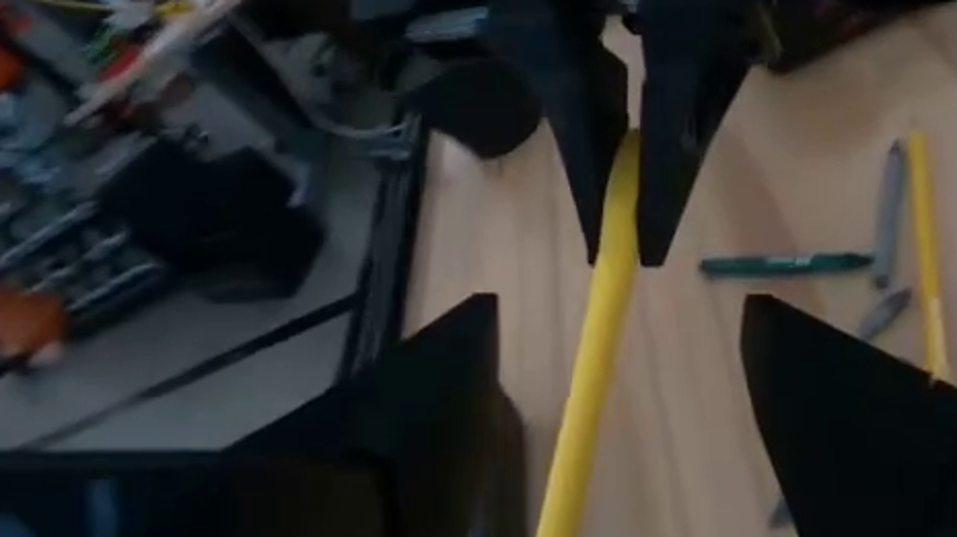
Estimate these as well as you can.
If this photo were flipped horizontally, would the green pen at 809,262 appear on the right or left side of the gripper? left
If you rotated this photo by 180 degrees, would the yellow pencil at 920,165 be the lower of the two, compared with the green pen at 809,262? yes
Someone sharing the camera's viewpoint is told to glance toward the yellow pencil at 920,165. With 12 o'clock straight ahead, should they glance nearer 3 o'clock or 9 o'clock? 3 o'clock
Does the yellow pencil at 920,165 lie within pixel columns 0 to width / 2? no
